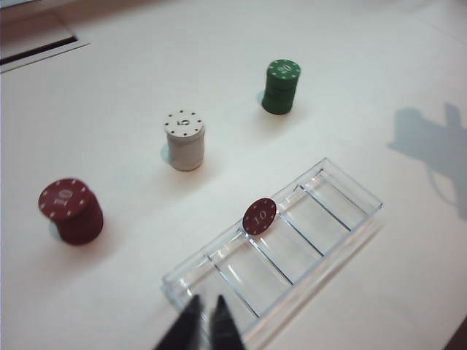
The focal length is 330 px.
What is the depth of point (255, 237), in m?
0.32
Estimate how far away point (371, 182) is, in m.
0.37
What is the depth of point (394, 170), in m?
0.38
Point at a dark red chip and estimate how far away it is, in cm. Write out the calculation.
Position in the image: (260, 216)
Edge pixels: (244, 230), (273, 202)
Apparent size = sqrt((273 - 244)**2 + (230 - 202)**2) = 40 px
True size ~ 3.8 cm
Distance = focal length * true size / apparent size = 330 * 3.8 / 40 = 31.4 cm
